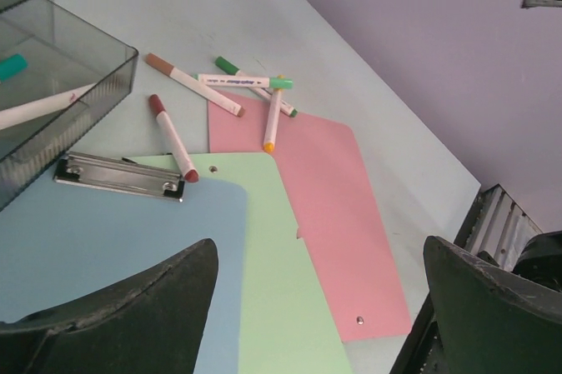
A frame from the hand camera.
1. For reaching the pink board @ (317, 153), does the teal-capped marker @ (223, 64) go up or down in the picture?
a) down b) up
a
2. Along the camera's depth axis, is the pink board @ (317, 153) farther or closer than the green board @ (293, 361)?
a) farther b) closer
a
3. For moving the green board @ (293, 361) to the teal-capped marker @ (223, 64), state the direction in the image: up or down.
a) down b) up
b
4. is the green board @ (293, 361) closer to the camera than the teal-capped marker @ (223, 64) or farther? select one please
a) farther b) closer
b
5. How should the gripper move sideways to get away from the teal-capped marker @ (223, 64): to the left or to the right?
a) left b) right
b
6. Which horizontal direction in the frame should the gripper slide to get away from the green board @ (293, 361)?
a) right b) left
a
